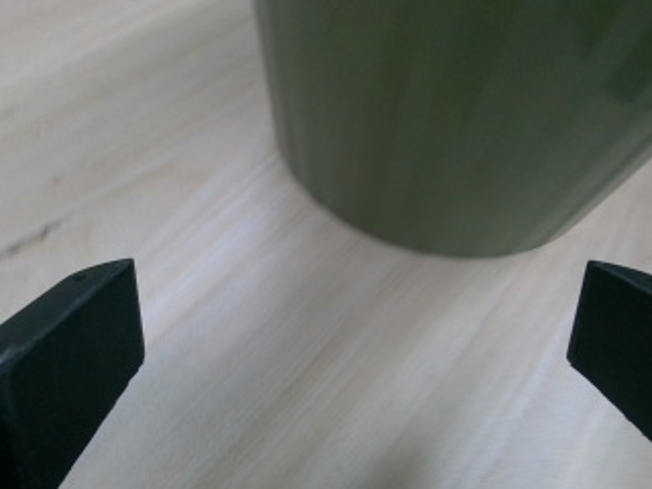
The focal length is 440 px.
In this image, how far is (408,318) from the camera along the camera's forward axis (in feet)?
0.548

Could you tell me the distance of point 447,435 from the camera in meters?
0.145

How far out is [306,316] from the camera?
0.165 meters

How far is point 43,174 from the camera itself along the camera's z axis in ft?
0.646

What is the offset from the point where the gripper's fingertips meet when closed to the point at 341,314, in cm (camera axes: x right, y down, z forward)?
(-0.1, 1.9, 5.2)

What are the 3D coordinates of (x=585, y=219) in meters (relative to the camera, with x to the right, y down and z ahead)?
(0.115, -0.011, 0.197)

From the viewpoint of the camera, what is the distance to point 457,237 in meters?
0.171

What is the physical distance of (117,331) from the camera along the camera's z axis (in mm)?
75

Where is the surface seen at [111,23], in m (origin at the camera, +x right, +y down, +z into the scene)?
(-0.131, -0.135, 0.266)

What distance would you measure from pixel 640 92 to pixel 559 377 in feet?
0.321

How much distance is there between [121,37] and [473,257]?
23.5 centimetres

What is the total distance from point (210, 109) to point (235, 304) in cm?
11.3

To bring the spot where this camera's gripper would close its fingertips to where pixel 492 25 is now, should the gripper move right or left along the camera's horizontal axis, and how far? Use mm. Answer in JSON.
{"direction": "right", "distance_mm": 29}

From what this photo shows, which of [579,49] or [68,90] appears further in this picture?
[68,90]

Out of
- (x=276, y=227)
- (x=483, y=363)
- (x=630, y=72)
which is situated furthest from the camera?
(x=276, y=227)

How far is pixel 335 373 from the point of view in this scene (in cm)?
15.4

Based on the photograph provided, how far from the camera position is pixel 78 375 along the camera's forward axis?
0.210ft

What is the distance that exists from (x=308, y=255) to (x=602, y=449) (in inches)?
4.75

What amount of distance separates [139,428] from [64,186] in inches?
4.54

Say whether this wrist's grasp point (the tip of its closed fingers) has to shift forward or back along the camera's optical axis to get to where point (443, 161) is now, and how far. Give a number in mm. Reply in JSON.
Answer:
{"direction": "forward", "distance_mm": 23}

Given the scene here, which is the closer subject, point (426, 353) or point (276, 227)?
point (426, 353)

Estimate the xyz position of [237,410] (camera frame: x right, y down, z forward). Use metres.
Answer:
(-0.029, 0.055, 0.146)

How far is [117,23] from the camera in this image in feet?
0.872

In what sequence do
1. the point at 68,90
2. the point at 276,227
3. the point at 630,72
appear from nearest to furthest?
the point at 630,72, the point at 276,227, the point at 68,90

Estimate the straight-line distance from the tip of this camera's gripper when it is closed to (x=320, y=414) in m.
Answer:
0.059
